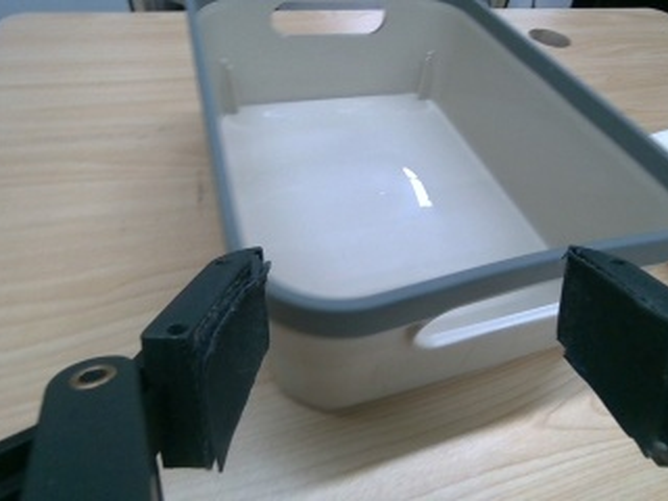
[request] the depth at the bin at (x=656, y=178), in m? No need to be exact.
[reply] Around 0.20 m
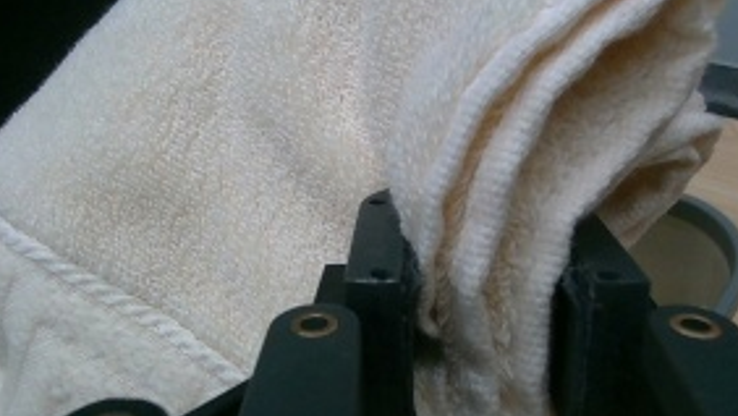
[request] the depth at the towel at (x=260, y=147), in m? No need to be exact.
[reply] Around 0.11 m
